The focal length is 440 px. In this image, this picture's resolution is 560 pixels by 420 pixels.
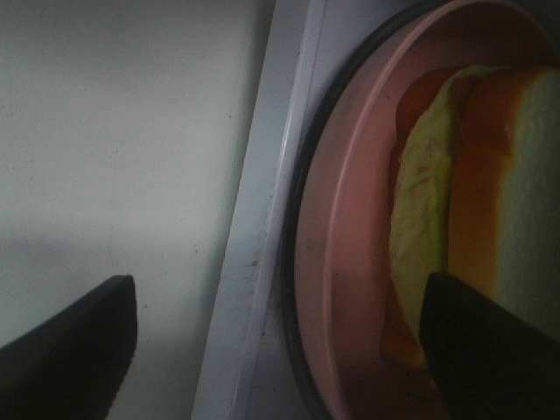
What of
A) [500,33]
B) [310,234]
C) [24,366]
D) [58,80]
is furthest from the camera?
[500,33]

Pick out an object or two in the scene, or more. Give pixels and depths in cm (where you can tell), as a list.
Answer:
- round pink plate (340, 227)
- sandwich (490, 174): 16.1 cm

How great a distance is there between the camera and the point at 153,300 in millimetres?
196

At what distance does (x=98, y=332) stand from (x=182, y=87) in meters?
0.127

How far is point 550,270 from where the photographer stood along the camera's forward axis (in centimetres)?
18.0

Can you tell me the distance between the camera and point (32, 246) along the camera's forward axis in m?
0.167

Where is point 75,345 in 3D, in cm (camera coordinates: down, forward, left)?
(3.0, 8.6, 4.0)

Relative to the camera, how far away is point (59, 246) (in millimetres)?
172

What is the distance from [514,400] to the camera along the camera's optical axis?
0.080m

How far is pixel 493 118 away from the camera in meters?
0.162

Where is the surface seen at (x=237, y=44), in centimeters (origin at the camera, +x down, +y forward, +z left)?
(-7.1, 21.0, 2.0)

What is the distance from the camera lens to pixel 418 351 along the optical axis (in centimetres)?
17.3

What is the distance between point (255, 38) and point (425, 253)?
12.9 cm

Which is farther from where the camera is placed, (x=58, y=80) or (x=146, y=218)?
(x=146, y=218)

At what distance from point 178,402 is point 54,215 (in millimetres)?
104

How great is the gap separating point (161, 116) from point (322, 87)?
0.234 ft

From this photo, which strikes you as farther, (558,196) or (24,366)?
(558,196)

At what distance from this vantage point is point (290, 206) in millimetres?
169
